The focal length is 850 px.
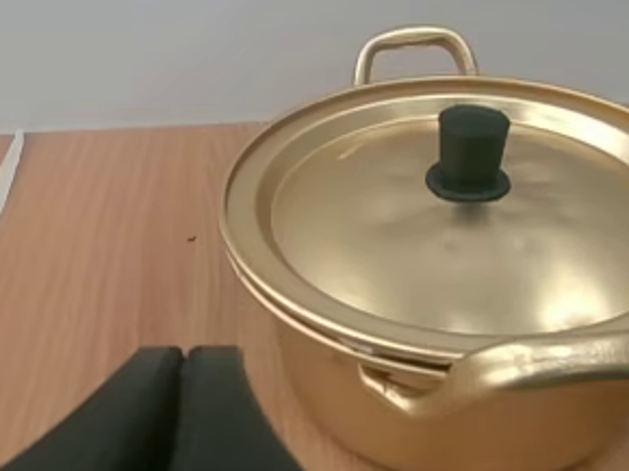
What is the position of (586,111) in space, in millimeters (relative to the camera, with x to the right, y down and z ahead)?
(106, -49, 331)

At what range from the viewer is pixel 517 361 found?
0.195 m

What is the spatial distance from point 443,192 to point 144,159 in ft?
0.767

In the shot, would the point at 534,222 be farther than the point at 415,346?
Yes

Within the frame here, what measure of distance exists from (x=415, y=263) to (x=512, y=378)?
0.070m

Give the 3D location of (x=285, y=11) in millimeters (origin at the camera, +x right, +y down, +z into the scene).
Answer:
(-16, -123, 461)

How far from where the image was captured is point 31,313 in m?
0.357

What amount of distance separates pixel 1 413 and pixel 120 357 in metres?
0.049

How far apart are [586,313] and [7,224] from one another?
0.948 ft

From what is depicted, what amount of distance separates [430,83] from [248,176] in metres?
0.099

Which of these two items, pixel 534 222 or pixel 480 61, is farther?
pixel 480 61

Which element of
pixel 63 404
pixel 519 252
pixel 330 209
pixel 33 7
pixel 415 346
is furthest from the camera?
pixel 33 7

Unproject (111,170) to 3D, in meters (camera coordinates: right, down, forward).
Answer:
(-0.111, -0.036, 0.456)

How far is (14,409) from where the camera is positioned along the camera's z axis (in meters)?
0.312

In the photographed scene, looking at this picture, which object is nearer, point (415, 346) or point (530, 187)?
point (415, 346)

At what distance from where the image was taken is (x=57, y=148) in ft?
1.570

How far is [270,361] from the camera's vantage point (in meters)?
0.331

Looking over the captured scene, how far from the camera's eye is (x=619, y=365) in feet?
0.626

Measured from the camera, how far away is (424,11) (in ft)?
1.526

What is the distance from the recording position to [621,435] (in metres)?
0.296

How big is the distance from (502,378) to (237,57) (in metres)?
0.322

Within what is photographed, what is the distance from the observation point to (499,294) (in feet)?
0.810

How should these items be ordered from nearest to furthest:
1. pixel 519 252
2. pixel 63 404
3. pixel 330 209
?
pixel 519 252, pixel 330 209, pixel 63 404
